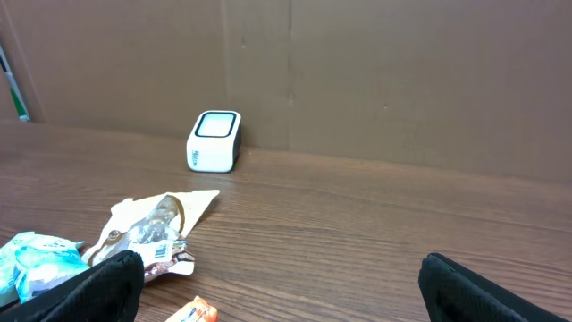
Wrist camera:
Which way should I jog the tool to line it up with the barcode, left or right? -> Left
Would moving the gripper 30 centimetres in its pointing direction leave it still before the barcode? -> No
